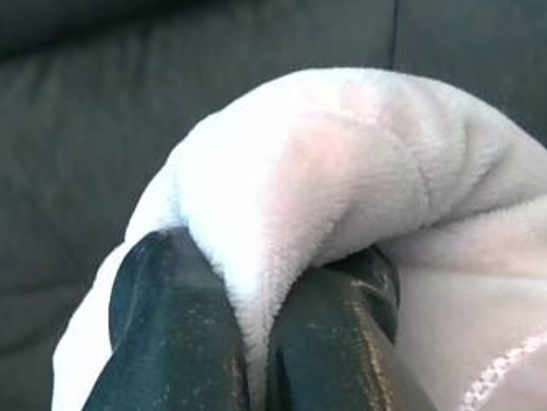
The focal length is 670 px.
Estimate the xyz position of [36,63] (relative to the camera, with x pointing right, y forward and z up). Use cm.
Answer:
(-17.6, 47.9, 10.6)

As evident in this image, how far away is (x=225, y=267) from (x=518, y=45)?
46.3 centimetres

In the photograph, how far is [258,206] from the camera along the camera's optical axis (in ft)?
0.238

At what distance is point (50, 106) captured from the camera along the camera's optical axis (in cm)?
48.3

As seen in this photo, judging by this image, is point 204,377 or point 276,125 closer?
point 204,377

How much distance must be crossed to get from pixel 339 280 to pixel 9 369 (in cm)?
55.2

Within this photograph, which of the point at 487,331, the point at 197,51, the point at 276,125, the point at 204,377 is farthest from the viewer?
the point at 197,51

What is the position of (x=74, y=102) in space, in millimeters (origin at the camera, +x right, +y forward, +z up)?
(-148, 482, 76)

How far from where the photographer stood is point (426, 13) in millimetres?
482

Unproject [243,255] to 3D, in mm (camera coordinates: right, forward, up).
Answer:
(-3, 70, -5)

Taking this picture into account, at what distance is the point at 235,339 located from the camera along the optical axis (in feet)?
0.212

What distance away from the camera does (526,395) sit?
9.5 cm

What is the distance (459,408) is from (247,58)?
1.346ft

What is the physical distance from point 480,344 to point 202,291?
5.2 centimetres

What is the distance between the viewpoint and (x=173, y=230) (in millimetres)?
82

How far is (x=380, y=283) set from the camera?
0.273 ft

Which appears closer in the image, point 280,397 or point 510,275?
point 280,397

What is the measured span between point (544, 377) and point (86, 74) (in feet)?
1.435

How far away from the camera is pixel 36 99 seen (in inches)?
19.00

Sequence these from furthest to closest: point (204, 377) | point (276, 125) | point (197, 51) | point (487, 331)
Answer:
point (197, 51) > point (487, 331) > point (276, 125) > point (204, 377)

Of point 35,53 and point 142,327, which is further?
point 35,53

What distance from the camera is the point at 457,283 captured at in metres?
0.108

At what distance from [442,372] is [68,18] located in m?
0.430
